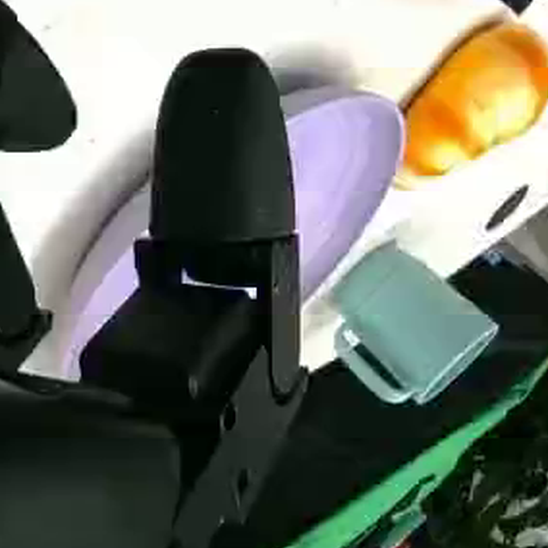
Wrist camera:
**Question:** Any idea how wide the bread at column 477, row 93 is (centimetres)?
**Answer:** 5.6 cm

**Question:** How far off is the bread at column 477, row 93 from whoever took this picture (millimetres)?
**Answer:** 379 mm

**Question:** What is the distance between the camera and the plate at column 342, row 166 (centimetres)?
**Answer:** 38.0 cm

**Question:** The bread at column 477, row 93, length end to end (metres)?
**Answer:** 0.097 m

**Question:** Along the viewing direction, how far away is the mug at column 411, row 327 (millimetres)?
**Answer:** 518 mm

